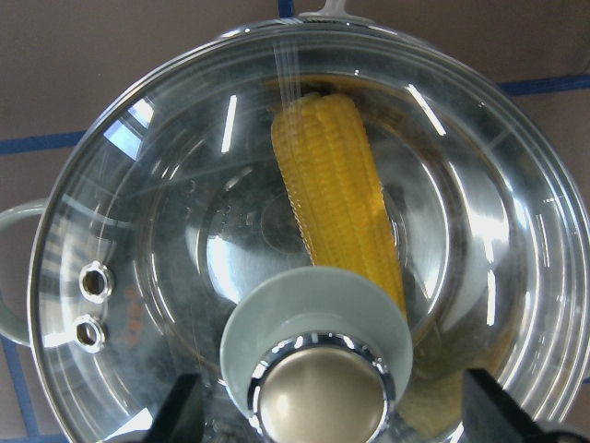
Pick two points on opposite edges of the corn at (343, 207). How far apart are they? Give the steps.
Actual size ≈ 4.6 cm
Edge pixels: (297, 222), (382, 196)
Size in the image = √((382 − 297)² + (222 − 196)²) = 89 px
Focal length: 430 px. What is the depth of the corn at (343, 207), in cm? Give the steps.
Distance = focal length × actual size ÷ size in the image = 430 × 4.6 ÷ 89 = 22.2 cm
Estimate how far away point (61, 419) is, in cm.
18.6
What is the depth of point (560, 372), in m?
0.191
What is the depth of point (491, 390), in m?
0.127
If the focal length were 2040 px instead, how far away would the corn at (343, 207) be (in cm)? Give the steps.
Distance = focal length × actual size ÷ size in the image = 2040 × 4.6 ÷ 89 = 105.4 cm
